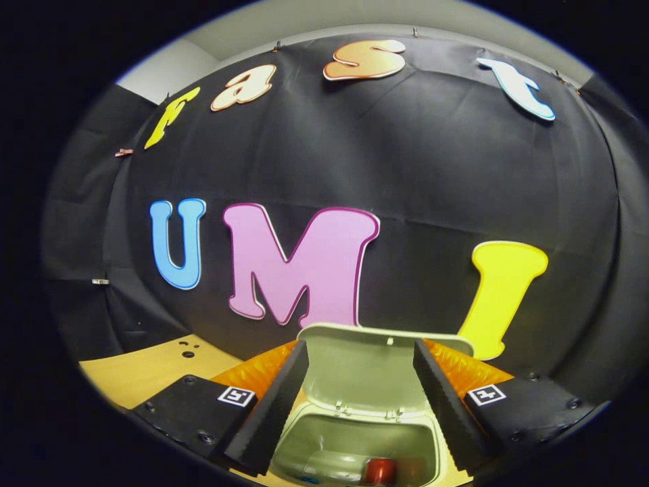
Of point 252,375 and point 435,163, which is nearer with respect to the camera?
point 252,375

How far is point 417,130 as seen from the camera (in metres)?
0.32

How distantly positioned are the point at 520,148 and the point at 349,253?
41.7cm

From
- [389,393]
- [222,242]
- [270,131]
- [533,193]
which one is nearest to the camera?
[389,393]

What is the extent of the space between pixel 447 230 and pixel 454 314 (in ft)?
0.58

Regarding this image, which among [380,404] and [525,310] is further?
[525,310]

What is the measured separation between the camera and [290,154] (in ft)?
1.34

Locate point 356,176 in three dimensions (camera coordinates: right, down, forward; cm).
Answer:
(5.4, -13.5, 36.7)

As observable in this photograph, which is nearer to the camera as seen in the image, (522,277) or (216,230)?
(522,277)

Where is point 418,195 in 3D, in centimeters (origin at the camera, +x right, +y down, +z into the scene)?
(15.6, -9.3, 33.2)

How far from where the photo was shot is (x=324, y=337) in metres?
0.20

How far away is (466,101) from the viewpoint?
10.76 inches

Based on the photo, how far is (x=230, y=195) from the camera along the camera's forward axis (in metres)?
0.47

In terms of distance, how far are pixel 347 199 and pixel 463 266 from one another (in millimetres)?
244

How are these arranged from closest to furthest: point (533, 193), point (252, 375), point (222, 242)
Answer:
point (252, 375) < point (533, 193) < point (222, 242)

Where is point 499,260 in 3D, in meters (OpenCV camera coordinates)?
(0.299, 0.030, 0.282)

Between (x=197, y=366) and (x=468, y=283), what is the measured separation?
2.916 ft

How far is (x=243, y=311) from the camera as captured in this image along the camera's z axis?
50.2 cm

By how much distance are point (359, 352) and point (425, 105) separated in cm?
47.1

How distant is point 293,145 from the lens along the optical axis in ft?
1.33

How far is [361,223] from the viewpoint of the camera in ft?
1.21

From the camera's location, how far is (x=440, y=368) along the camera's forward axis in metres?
0.09

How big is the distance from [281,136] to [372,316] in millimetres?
460
